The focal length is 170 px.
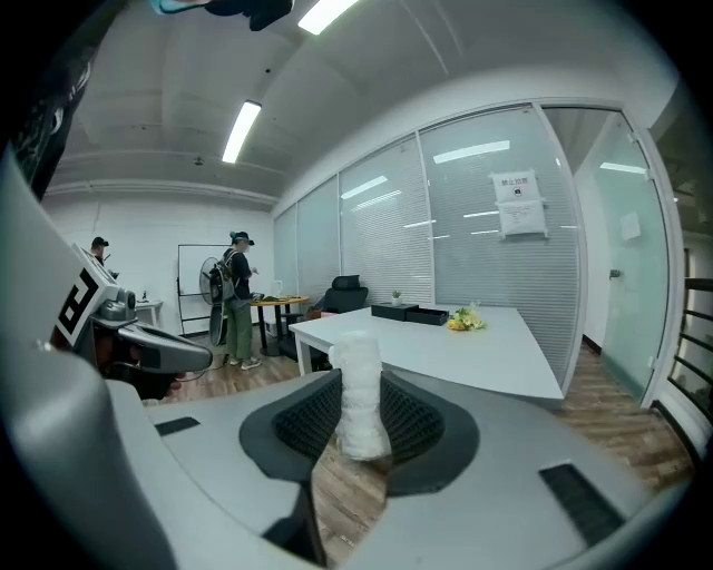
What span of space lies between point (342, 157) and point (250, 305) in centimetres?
224.0

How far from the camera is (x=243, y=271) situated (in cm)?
162.7

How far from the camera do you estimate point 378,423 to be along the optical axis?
98 mm

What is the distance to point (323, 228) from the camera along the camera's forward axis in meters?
2.252

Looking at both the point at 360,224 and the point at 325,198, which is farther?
the point at 325,198

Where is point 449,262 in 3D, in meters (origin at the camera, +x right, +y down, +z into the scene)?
(0.724, -0.211, 1.259)

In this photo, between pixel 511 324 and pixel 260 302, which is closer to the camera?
pixel 511 324

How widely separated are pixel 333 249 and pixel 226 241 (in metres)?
2.575

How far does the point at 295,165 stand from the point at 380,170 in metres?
2.184

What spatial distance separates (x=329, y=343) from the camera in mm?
626

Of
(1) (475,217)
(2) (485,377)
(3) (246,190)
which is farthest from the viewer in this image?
(3) (246,190)

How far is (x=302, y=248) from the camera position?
2.648 m

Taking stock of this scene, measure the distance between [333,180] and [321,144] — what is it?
93.4 cm

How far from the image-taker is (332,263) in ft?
7.097

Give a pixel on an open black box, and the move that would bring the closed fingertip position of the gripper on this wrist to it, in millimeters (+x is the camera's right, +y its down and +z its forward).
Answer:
[429, 317], offset (343, 90, 665)

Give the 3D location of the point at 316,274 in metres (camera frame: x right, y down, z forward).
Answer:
(-0.624, -0.201, 2.404)

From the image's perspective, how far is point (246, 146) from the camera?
7.785ft

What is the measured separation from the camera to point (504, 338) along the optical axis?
0.496 metres
